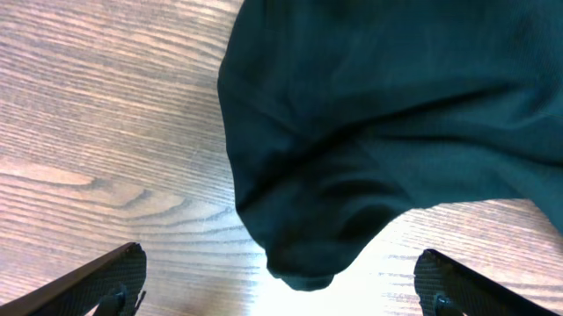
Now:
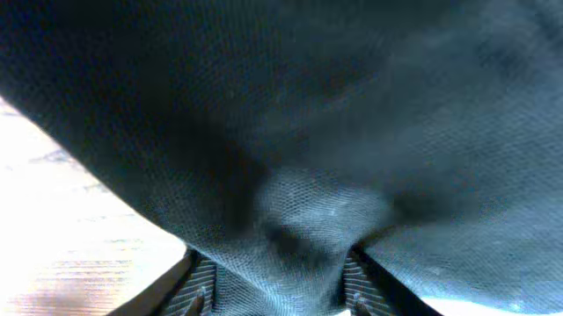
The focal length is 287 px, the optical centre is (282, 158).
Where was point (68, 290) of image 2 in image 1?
[202, 299]
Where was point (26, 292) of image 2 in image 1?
[182, 298]
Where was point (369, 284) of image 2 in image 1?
on the gripper
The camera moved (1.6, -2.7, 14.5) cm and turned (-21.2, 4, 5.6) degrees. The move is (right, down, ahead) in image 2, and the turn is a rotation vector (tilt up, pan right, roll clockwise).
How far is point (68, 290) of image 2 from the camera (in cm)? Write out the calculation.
In image 1: (202, 299)
Lens distortion: small
Corrected for the turn = (202, 299) rotated by (21.2, -4, -5.6) degrees = (198, 192)
Disparity in x = 198 - 68 = 130 px
Pixels from centre = 198 - 282 = -84 px
Depth = (focal length * move right - pixels from centre * move ahead) / disparity = (287 * 1.6 - (-84) * 14.5) / 130 = (459.2 - (-1218)) / 130 = 1677.2 / 130 = 12.9 cm
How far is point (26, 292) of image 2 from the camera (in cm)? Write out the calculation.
In image 1: (182, 298)
Lens distortion: small
Corrected for the turn = (182, 298) rotated by (21.2, -4, -5.6) degrees = (179, 193)
Disparity in x = 179 - 26 = 153 px
Pixels from centre = 179 - 282 = -103 px
Depth = (focal length * move right - pixels from centre * move ahead) / disparity = (287 * 1.6 - (-103) * 14.5) / 153 = (459.2 - (-1493.5)) / 153 = 1952.7 / 153 = 12.8 cm
